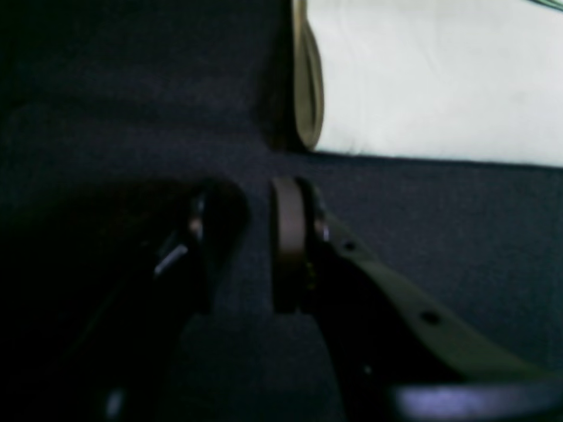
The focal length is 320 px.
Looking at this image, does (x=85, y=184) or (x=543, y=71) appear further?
(x=543, y=71)

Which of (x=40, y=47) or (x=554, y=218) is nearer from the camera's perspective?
(x=40, y=47)

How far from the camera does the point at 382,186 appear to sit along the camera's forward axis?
0.141 meters

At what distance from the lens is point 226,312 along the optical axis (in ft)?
0.409

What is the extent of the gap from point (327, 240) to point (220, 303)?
0.199 ft

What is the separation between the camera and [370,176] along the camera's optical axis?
139mm

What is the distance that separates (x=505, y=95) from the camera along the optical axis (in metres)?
0.152

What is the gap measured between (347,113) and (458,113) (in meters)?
0.053

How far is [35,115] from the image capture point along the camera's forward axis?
10.7 cm

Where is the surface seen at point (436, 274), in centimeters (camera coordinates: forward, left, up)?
(14.7, -6.8, -2.8)

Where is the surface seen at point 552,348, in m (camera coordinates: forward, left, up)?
(0.163, -0.130, -0.066)

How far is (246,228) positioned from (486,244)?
0.111 m

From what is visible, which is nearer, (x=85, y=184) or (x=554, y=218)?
(x=85, y=184)

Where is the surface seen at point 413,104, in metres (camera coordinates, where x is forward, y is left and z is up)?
(0.140, -0.055, 0.045)

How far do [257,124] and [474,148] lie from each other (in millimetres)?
95

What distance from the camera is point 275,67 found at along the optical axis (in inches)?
5.09

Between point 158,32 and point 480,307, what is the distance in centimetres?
18.0

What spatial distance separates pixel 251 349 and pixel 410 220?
0.087m

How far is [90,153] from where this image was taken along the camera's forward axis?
0.112m

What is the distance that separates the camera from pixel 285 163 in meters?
0.130

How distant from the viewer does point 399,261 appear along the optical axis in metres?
0.142
